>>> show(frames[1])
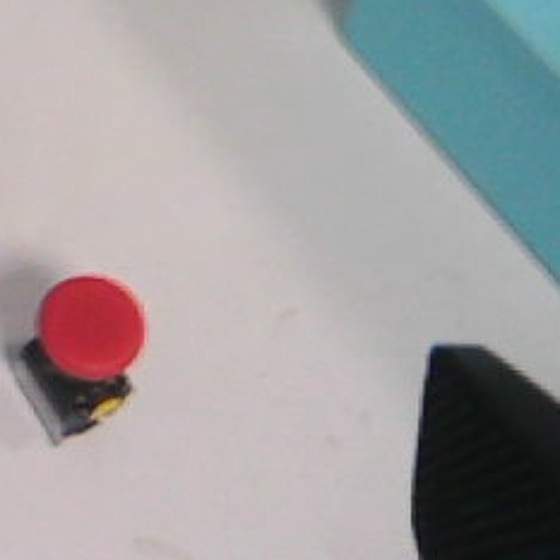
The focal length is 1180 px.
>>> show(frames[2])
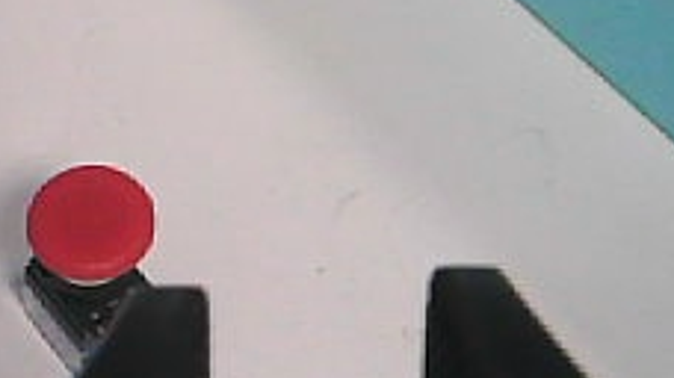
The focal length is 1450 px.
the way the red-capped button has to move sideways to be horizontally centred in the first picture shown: right.
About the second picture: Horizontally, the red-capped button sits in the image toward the left.
